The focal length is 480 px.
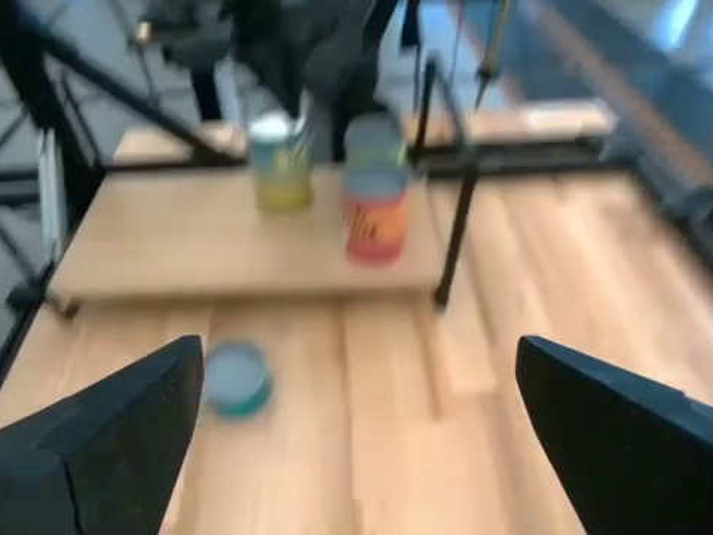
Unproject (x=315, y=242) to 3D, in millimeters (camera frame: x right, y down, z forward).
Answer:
(-45, -26, 514)

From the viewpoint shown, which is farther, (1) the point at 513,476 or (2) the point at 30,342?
(2) the point at 30,342

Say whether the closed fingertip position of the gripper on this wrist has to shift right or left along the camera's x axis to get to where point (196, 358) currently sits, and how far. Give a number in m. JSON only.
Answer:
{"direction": "left", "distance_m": 0.035}

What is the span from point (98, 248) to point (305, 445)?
12.20 inches

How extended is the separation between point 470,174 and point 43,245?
0.478 meters

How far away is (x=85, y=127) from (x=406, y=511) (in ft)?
1.801

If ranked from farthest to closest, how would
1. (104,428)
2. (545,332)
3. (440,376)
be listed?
(545,332) → (440,376) → (104,428)

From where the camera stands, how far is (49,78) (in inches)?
19.76

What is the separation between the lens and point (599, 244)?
22.79 inches

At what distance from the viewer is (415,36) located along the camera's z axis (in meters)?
0.935

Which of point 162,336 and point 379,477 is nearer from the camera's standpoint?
point 379,477

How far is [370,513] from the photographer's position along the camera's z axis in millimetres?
370

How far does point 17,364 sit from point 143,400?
49.5 cm

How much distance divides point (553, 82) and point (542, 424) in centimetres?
306.9

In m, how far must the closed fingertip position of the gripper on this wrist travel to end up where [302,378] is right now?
0.356

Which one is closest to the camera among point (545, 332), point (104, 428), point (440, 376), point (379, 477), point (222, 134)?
point (104, 428)

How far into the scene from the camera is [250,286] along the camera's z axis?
18.57 inches

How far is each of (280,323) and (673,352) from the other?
37.9cm

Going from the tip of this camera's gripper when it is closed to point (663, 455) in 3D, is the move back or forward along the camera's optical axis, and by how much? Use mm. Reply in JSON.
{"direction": "back", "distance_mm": 39}

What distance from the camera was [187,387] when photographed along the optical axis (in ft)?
0.303

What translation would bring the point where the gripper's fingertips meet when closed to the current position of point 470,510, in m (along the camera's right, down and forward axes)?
(0.084, 0.166, 0.263)

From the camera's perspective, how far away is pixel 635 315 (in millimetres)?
506

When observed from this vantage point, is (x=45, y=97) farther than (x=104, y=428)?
Yes

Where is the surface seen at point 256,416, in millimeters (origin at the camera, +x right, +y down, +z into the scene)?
(-90, 133, 422)

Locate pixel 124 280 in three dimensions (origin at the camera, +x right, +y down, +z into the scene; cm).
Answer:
(-23.8, 1.3, 47.5)

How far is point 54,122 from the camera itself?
0.536 meters

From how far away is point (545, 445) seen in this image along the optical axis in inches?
3.89
